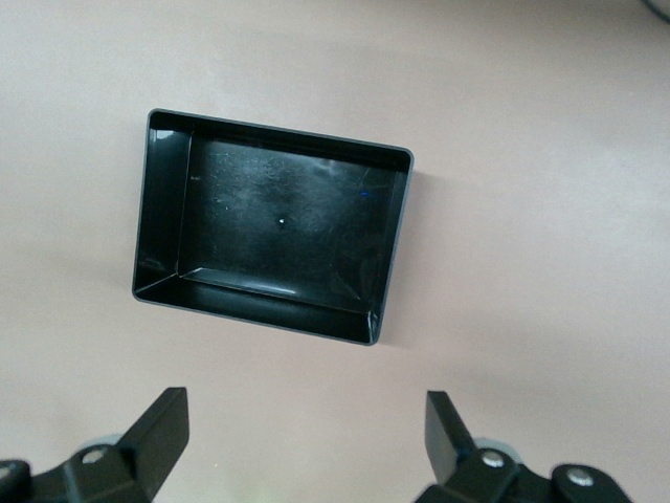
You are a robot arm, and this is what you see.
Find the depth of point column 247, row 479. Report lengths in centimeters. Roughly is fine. 65 cm.
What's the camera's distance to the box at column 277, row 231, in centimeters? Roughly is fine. 59 cm.
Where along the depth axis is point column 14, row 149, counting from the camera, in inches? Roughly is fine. 24 in.
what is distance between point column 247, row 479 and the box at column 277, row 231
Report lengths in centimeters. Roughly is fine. 41 cm.
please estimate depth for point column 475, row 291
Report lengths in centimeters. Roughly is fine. 57 cm.
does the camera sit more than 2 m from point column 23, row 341 No.
